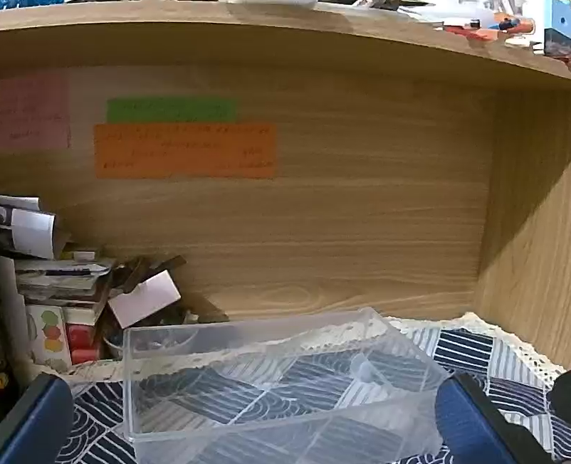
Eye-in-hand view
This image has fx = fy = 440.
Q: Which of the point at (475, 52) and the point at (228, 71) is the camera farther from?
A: point at (228, 71)
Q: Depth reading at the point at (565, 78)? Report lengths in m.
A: 0.332
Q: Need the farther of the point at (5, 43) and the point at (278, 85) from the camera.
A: point at (278, 85)
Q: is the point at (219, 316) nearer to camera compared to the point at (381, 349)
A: no
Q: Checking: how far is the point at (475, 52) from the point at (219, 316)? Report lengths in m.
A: 0.409
